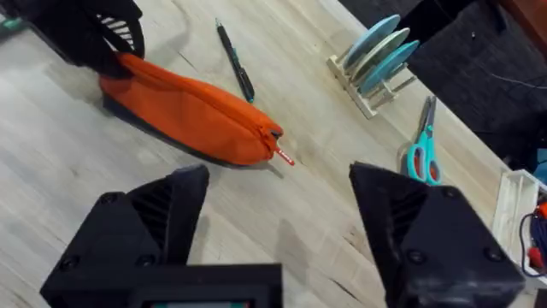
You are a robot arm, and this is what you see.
the surface at column 374, row 30 distance from the surface at column 465, row 245 ... 41.0 cm
the surface at column 441, row 103 distance from the surface at column 497, row 33 ... 225.1 cm
the surface at column 514, row 249 distance from the surface at column 153, row 136 ... 62.7 cm
distance camera to the surface at column 374, row 30 ... 45.7 cm
closest between the surface at column 441, row 103 and the surface at column 465, row 245 ... the surface at column 465, row 245
the surface at column 514, row 249 distance to camera ... 54.9 cm
farther of the surface at column 514, row 210 and the surface at column 497, row 33 ... the surface at column 497, row 33
depth at the surface at column 153, row 136 ... 41.6 cm
